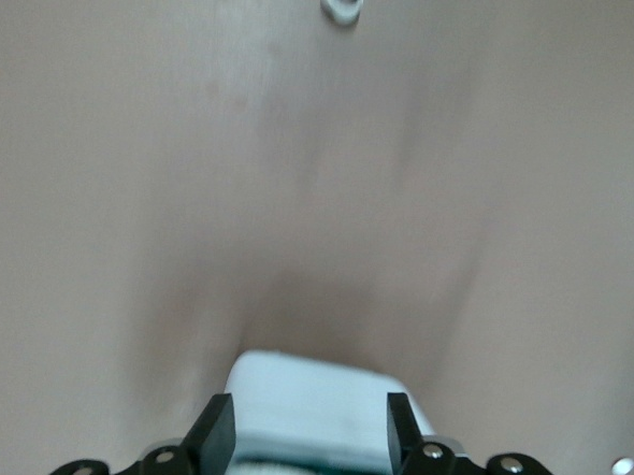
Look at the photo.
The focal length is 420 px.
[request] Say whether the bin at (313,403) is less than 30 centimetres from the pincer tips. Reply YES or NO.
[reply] YES
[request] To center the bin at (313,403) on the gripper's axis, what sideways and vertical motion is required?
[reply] 0.3 centimetres left and 4.2 centimetres down
